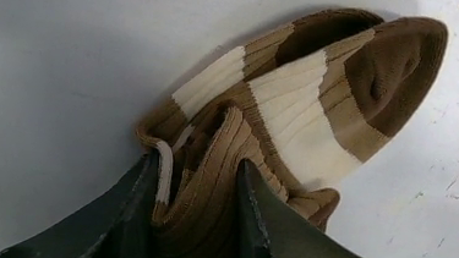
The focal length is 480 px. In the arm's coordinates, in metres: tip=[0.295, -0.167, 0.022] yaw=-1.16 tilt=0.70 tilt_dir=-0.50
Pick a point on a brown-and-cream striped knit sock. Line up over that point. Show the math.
Brown-and-cream striped knit sock: at (304, 100)
Going straight down, the gripper lands at: (200, 167)
Offset right in the picture ≈ 0.041 m
Offset up in the picture ≈ 0.013 m
Picture right, in the arm's axes = (cos(yaw), sin(yaw)) = (cos(-1.16), sin(-1.16)) = (0.399, -0.917)
Picture up, in the arm's axes = (-sin(yaw), cos(yaw)) = (0.917, 0.399)
Move = offset right × picture right + offset up × picture up = 0.041 × (0.399, -0.917) + 0.013 × (0.917, 0.399) = (0.028, -0.032) m
Target = tip + move = (0.295, -0.167) + (0.028, -0.032) = (0.323, -0.199) m
Distance to move = √(0.028² + (-0.032)²) = 0.043 m
Lined up before the move (within 0.02 m)? 0.043 ≥ 0.02, so no
